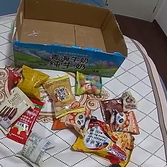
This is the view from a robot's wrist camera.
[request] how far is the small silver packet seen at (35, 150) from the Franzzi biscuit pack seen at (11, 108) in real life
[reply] ~0.127 m.
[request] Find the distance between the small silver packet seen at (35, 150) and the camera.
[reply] ~0.376 m.
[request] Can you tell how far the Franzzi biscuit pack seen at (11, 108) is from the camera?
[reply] ~0.409 m.
